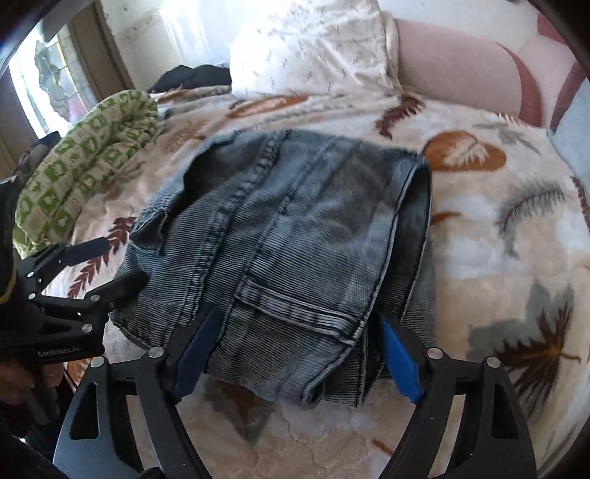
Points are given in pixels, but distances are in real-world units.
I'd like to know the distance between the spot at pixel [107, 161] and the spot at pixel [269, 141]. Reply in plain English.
The distance is about 41.9 centimetres.
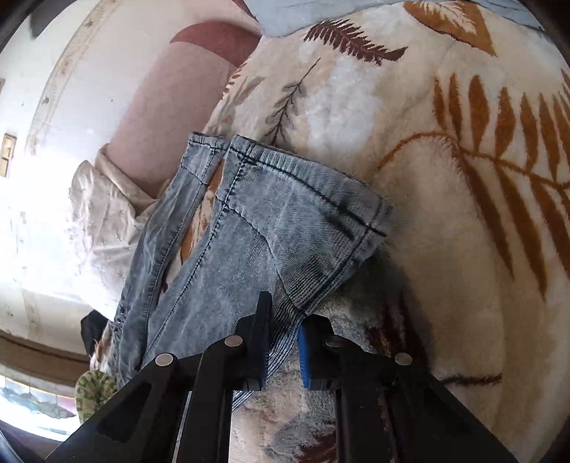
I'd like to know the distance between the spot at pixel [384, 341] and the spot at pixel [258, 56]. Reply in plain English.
The distance is about 45.1 centimetres.
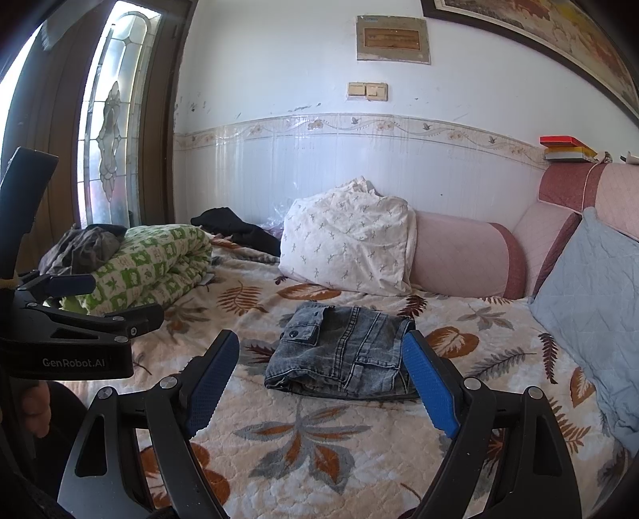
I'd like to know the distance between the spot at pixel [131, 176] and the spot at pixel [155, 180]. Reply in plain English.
The distance is about 15.9 centimetres.
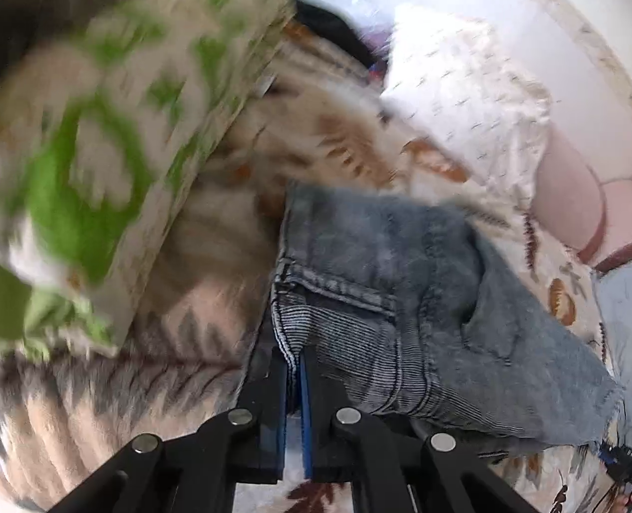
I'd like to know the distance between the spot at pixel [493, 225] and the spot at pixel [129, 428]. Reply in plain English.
The distance is about 51.2 centimetres.
